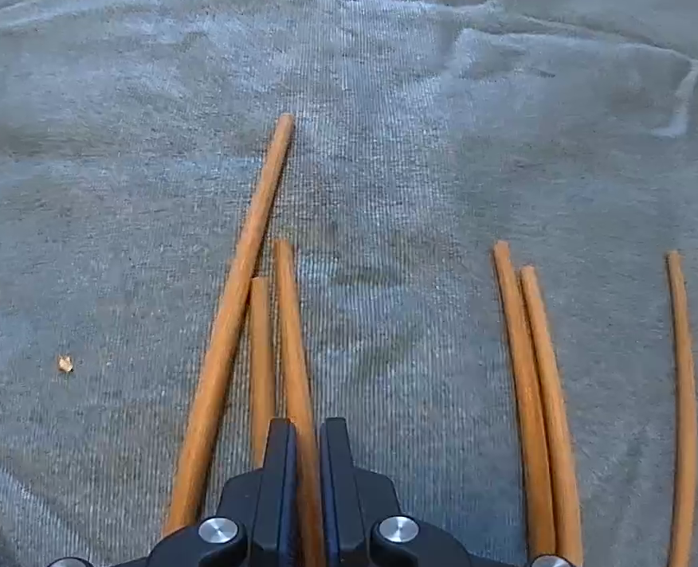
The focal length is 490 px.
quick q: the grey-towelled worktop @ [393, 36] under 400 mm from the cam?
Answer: Yes.
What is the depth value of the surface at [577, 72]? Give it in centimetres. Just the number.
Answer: 19.7
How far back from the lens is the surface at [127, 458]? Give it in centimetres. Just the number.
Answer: 12.4
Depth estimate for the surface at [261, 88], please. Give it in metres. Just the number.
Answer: 0.175
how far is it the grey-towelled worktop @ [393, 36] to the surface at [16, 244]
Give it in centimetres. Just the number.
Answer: 17.2
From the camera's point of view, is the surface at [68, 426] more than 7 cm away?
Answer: Yes.
